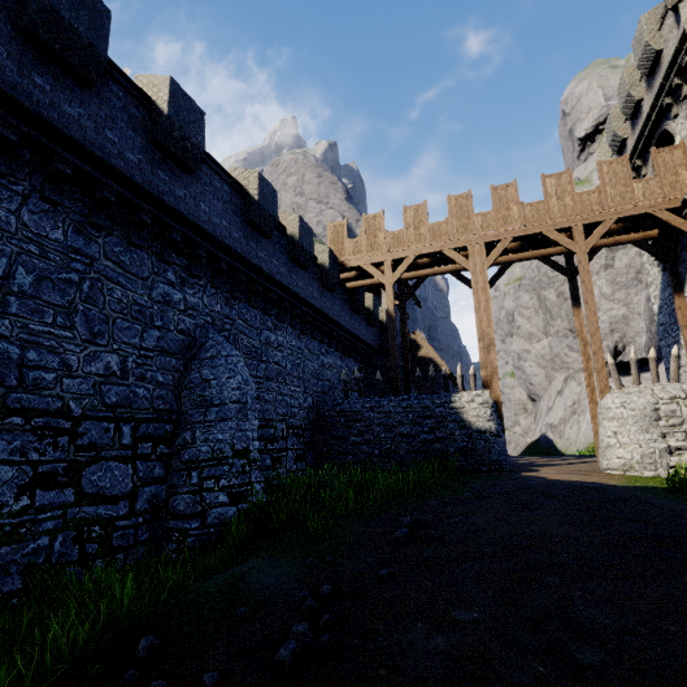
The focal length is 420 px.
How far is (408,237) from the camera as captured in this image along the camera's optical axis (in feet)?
64.3

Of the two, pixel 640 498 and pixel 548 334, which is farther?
pixel 548 334

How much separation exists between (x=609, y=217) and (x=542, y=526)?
543 inches

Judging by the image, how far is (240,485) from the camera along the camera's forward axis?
10.5m

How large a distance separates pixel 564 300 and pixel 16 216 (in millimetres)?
50198

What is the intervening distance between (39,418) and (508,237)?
17334 mm

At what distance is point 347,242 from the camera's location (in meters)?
20.6

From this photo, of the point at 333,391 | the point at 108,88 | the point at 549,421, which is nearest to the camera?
the point at 108,88

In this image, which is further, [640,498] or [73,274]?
[640,498]

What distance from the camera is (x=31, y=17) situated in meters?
7.49

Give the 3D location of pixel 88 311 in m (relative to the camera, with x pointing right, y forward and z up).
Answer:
(-5.32, 8.74, 0.67)

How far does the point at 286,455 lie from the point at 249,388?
514 centimetres

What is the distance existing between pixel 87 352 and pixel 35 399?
1374mm

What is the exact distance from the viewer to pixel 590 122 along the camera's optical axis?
60.3 metres

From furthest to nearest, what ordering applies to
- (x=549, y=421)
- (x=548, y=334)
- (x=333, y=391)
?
(x=548, y=334), (x=549, y=421), (x=333, y=391)

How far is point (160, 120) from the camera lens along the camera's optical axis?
1027 centimetres

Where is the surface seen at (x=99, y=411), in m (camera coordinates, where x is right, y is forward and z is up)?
(-5.09, 8.68, -1.42)

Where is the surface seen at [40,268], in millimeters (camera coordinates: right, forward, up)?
(-5711, 7925, 1413)

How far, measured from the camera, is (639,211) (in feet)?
53.3

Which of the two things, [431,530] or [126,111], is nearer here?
[431,530]

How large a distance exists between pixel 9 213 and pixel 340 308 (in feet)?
50.5

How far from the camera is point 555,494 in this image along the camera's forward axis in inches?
413

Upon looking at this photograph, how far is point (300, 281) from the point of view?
57.4 ft
